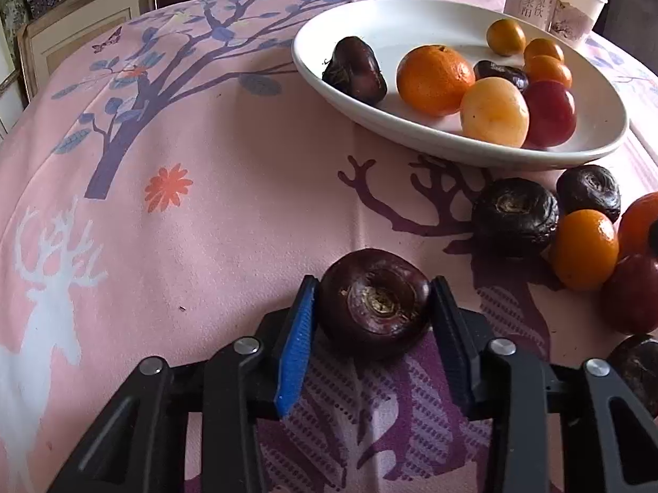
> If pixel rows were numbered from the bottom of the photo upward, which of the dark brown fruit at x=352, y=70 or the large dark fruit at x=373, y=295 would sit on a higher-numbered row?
the dark brown fruit
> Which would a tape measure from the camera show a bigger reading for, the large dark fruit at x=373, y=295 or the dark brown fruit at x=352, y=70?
the dark brown fruit
